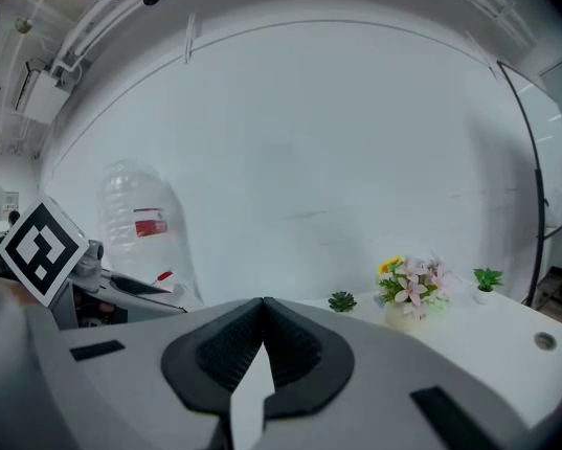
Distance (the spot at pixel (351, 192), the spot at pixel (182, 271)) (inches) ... 30.6
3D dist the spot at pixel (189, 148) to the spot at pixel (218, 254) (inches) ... 19.7
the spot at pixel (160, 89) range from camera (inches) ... 23.4
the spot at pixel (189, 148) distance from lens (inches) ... 23.7
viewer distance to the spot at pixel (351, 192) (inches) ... 22.2
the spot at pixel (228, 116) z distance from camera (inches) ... 22.8
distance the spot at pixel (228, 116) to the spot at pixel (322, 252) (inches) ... 27.0
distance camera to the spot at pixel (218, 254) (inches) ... 24.4
